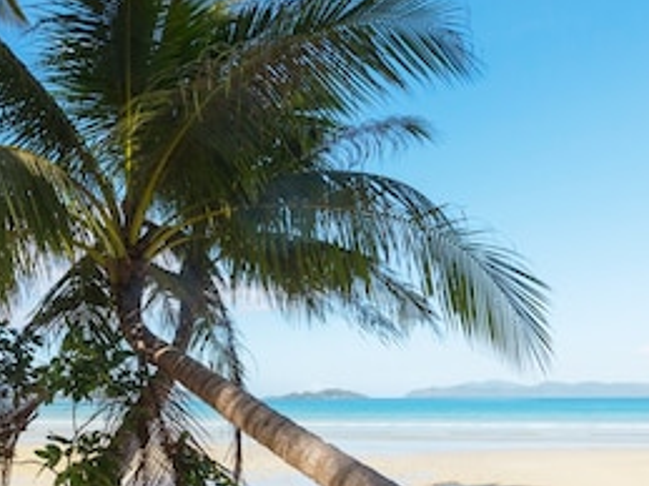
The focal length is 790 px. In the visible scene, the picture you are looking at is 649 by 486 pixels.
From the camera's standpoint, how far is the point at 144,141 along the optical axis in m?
4.33

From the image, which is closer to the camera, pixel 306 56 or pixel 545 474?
pixel 306 56

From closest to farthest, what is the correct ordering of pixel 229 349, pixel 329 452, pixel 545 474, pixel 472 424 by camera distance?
pixel 329 452 < pixel 229 349 < pixel 545 474 < pixel 472 424

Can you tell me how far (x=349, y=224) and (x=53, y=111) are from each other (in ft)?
6.01

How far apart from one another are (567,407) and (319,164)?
205 ft

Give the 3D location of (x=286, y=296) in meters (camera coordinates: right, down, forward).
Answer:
(-0.27, 0.36, 5.28)

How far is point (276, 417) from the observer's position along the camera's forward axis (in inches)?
136

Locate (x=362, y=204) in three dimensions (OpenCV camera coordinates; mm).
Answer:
(175, -201, 4281)

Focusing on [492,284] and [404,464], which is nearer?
[492,284]

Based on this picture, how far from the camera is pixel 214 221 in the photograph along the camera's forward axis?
4526mm

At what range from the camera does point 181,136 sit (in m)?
4.12

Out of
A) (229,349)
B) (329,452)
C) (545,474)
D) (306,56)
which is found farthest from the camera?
(545,474)

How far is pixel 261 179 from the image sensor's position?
441cm

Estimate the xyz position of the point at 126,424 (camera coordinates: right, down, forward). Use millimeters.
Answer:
(-1013, 932, 3889)

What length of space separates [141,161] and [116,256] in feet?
1.81

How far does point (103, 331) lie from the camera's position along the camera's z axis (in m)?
4.18

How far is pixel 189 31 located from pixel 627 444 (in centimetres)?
2650

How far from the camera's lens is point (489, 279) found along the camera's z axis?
4310 millimetres

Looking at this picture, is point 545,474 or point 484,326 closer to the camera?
point 484,326

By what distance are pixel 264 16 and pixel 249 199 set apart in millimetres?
1312

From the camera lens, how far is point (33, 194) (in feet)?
11.1

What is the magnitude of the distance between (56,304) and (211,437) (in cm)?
125

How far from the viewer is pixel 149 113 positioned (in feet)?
13.7
